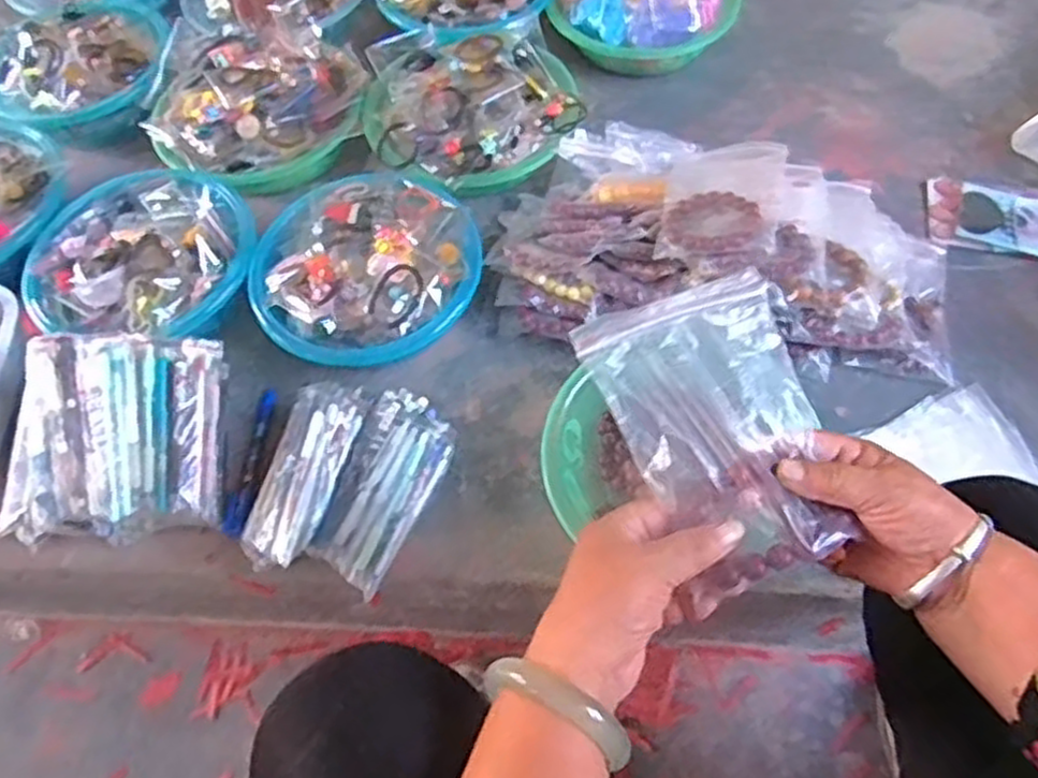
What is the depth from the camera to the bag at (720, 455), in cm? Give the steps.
Edges: (669, 297), (786, 564)
Physical size across the view ≈ 16.3 cm
Size in the image = √((786 − 669)² + (564 − 297)²) = 292 px
Focal length ≈ 790 px
Distance = focal length × physical size ÷ size in the image = 790 × 16.3 ÷ 292 = 44.1 cm
